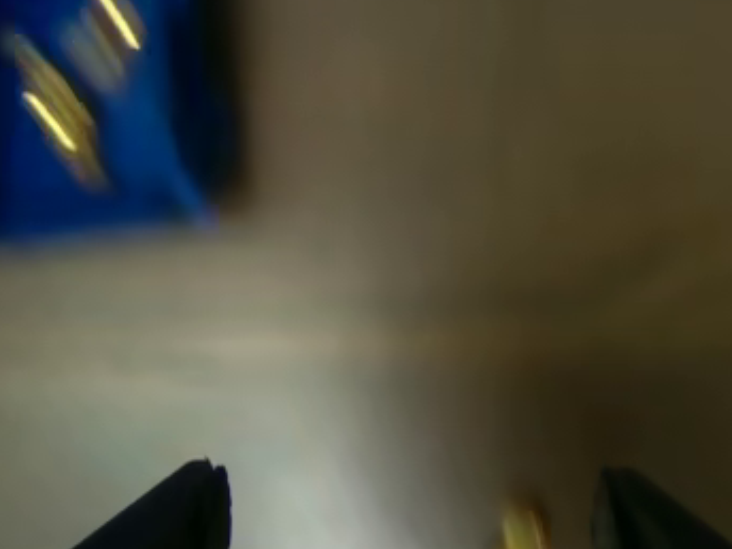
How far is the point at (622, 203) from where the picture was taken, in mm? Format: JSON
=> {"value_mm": 257}
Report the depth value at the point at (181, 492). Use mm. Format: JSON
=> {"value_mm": 86}
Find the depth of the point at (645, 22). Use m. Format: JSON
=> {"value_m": 0.264}
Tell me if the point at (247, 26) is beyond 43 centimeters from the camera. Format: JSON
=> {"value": false}
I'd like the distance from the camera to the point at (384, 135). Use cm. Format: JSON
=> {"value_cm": 26.5}
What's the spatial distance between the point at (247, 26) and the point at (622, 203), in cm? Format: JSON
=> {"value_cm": 16.0}
